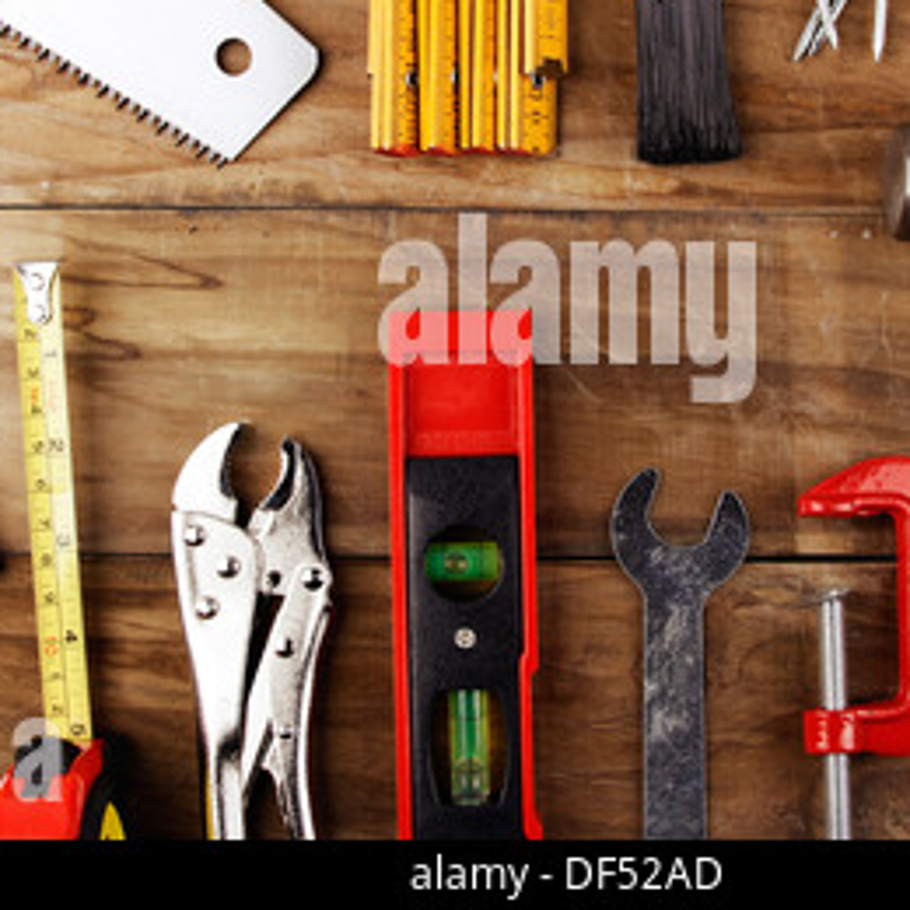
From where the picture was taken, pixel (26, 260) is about fifty-eight centimetres away.
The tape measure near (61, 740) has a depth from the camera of fifty-six centimetres.
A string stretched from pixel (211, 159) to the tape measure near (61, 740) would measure nineteen centimetres.
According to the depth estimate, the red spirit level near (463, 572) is fifty-five centimetres from the camera.
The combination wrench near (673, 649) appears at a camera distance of fifty-six centimetres.
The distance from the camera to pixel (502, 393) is fifty-five centimetres.
